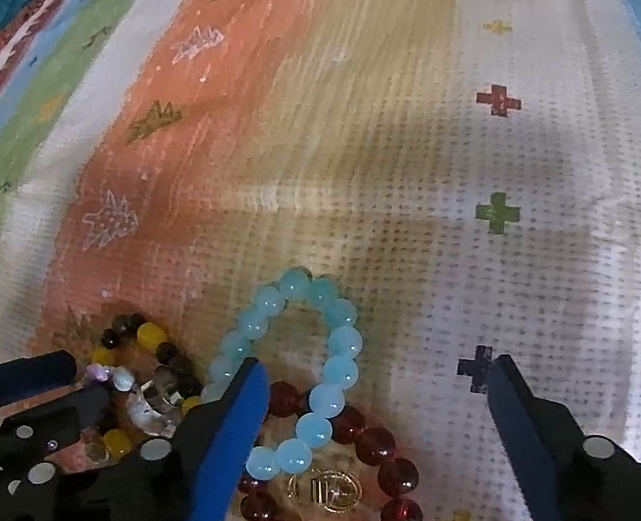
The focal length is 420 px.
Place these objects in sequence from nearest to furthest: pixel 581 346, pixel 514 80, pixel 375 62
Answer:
pixel 581 346
pixel 514 80
pixel 375 62

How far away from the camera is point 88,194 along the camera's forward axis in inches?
8.77

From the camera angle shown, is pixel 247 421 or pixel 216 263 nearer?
pixel 247 421

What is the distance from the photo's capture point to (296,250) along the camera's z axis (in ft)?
0.55

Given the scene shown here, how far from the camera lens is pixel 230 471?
0.282 ft

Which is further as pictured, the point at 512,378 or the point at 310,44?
the point at 310,44

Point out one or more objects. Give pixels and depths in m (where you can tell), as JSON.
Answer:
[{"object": "cloth", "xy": [523, 158], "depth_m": 0.153}, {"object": "dark red bracelet", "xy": [393, 475]}, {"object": "light blue bracelet", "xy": [331, 310]}]

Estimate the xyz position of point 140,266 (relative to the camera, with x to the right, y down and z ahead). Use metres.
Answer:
(-0.087, 0.002, 0.191)

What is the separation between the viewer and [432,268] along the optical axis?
0.486ft

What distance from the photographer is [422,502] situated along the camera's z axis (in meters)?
0.12

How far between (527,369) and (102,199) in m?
0.23

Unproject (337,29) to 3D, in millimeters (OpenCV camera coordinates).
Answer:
(6, -132, 218)

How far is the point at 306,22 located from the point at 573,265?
203 millimetres

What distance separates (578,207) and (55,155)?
1.022ft

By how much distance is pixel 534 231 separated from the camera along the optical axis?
14.1 cm

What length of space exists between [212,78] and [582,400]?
0.25 metres

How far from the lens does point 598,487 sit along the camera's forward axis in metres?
0.06

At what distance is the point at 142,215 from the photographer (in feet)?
0.67
